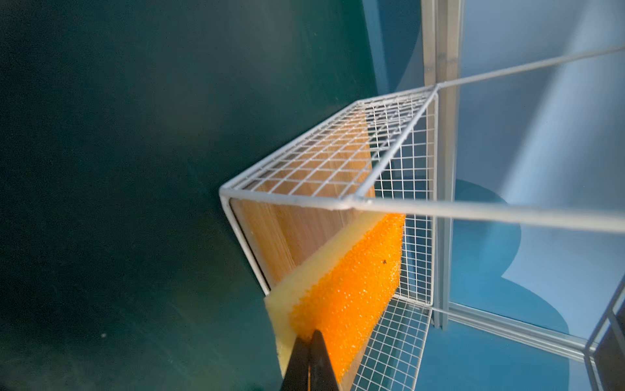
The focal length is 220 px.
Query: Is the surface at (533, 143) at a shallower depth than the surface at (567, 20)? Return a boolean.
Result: False
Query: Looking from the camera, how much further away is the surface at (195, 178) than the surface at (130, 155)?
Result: Around 2.2 cm.
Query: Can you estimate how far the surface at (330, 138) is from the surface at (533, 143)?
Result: Around 26.4 cm.
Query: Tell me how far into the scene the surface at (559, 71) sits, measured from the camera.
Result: Around 20.8 cm.
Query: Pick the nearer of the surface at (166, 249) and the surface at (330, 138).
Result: The surface at (166, 249).
